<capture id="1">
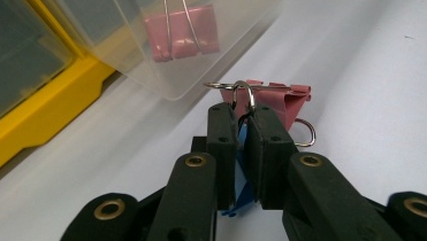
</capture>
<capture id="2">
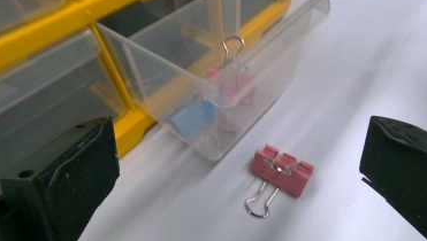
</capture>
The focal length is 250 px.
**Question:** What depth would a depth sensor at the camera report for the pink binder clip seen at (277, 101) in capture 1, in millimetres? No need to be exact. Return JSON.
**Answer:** {"estimate_mm": 107}

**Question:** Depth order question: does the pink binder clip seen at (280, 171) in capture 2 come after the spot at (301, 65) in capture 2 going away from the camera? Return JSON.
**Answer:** {"estimate": false}

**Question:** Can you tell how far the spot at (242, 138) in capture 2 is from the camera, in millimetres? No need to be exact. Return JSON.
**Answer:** {"estimate_mm": 217}

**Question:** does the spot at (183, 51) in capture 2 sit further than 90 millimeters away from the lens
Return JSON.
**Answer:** {"estimate": true}

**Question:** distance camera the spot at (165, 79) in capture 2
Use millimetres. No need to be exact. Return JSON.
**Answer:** {"estimate_mm": 144}

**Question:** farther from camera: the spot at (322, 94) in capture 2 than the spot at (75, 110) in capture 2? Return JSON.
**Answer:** {"estimate": true}

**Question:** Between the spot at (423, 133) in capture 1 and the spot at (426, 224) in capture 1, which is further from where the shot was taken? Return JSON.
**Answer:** {"estimate": "spot at (423, 133) in capture 1"}

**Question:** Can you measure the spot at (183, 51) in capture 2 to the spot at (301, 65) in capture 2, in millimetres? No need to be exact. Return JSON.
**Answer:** {"estimate_mm": 147}

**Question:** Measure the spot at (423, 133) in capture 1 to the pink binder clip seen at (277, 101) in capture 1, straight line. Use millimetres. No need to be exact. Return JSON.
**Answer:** {"estimate_mm": 77}

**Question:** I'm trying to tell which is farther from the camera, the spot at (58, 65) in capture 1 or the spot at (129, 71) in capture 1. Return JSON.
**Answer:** {"estimate": "spot at (58, 65) in capture 1"}

